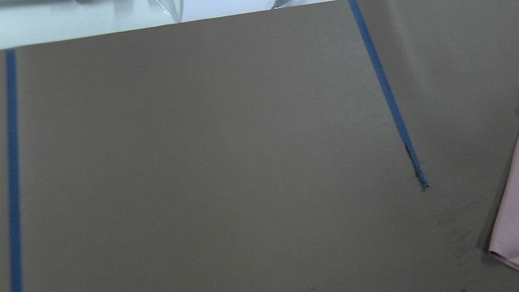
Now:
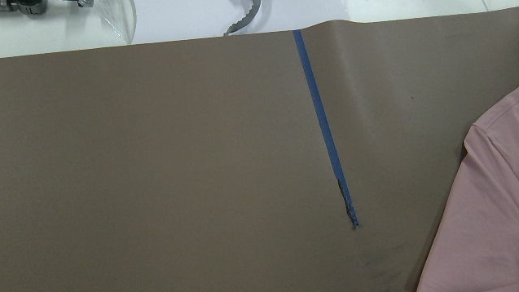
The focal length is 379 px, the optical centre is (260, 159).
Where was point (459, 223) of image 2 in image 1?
out of view
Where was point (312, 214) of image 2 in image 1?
[382, 178]
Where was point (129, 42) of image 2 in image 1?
[178, 20]
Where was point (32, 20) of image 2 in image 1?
[81, 5]
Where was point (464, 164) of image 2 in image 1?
out of view
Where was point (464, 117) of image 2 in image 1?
out of view
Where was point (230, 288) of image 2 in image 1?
[309, 251]
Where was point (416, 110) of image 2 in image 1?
[475, 73]
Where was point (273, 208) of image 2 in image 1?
[343, 174]
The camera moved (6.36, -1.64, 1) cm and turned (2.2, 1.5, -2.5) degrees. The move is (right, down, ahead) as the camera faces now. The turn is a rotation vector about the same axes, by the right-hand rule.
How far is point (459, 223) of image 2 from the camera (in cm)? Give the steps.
In image 1: out of view, so can't triangulate
Estimated depth: about 41.5 cm
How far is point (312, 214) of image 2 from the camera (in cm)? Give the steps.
In image 1: (382, 178)
Lens distortion: small
With the camera's turn undone = (382, 178) rotated by (-2.2, -1.5, 2.5) degrees = (370, 197)
Shift in x = 370 - 312 = 58 px
Pixels from centre = 370 - 260 = 110 px
Depth = (focal length * move right - pixels from centre * move ahead) / shift = (379 * 6.36 - 110 * 1) / 58 = (2410.44 - 110) / 58 = 2300.44 / 58 = 39.7 cm
